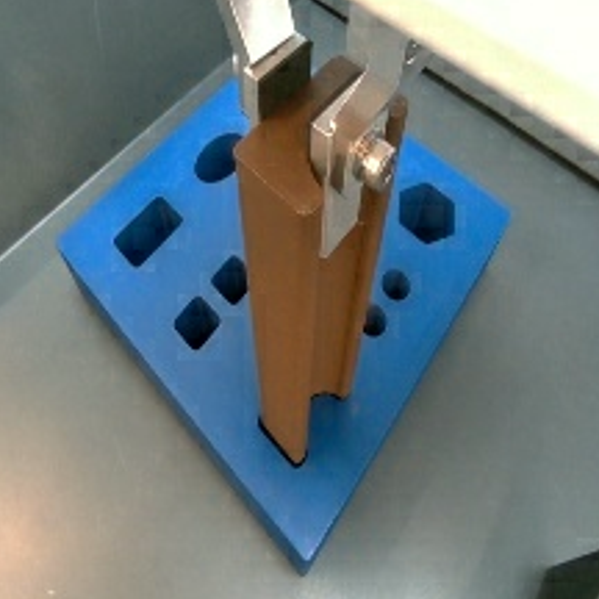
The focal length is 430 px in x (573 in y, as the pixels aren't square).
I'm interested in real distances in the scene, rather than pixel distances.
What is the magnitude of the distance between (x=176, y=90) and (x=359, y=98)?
1.171 feet

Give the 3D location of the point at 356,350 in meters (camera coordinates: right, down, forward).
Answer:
(0.027, 0.019, 0.211)

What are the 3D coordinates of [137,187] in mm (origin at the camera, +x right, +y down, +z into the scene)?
(-119, -62, 312)

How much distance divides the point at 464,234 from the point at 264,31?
22.1cm

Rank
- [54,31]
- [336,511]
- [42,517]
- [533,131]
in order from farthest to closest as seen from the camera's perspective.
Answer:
[533,131]
[54,31]
[42,517]
[336,511]

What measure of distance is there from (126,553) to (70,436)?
0.239ft

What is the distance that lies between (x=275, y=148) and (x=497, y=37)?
0.215 feet

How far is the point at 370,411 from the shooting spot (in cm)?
24.8

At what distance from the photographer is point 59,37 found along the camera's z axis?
32.6 centimetres

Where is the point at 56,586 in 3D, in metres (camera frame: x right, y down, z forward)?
(-0.144, 0.128, 0.249)

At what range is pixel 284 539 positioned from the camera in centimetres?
23.2

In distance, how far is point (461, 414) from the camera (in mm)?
302

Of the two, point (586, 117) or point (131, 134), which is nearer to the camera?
point (586, 117)

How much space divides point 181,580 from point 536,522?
0.720 feet

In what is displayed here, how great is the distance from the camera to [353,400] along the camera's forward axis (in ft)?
0.823

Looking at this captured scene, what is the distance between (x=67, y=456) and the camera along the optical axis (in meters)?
0.280

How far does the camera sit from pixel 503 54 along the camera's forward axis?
69 millimetres

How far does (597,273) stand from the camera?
0.353 meters

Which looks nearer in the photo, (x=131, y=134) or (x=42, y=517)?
(x=42, y=517)

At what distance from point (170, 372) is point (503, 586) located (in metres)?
0.218

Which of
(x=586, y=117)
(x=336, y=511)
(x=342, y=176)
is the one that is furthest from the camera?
(x=336, y=511)

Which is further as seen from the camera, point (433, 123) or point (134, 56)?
point (433, 123)

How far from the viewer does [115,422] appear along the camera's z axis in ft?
0.953
